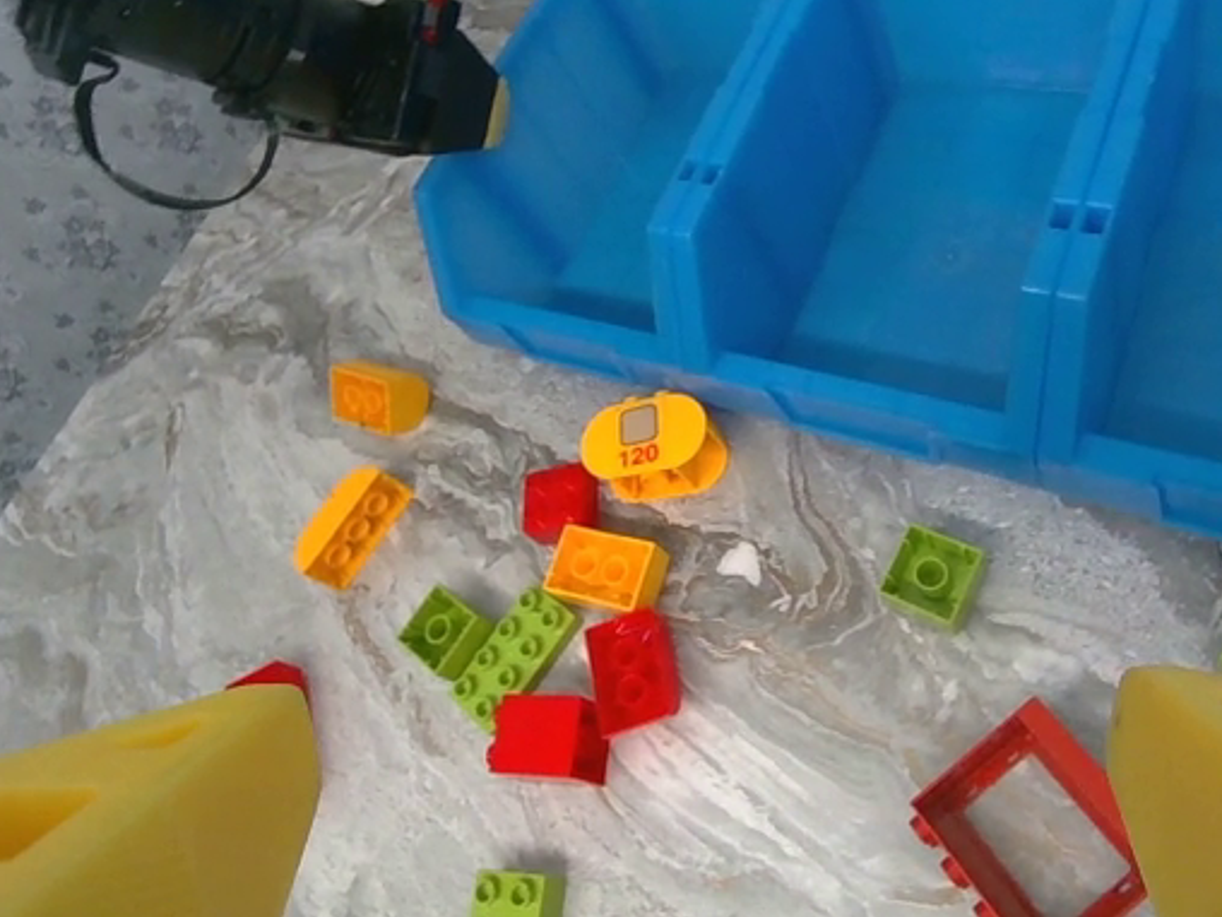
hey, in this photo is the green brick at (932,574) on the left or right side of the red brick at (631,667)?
right
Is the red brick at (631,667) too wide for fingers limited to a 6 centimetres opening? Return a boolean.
false
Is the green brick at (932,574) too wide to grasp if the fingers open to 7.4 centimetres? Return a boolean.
false
